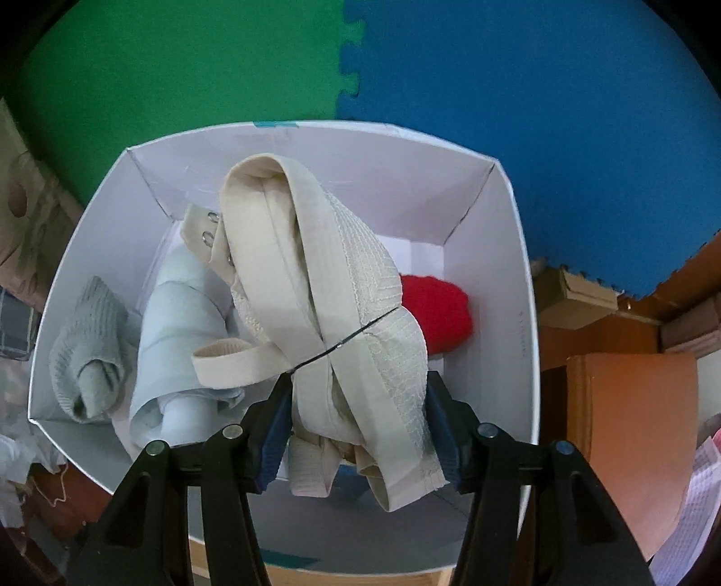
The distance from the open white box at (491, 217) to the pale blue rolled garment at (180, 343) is 19.3 centimetres.
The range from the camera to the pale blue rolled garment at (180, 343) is 10.9 centimetres.
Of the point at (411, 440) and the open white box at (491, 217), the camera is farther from the open white box at (491, 217).
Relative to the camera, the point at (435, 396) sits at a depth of 9.4 centimetres.
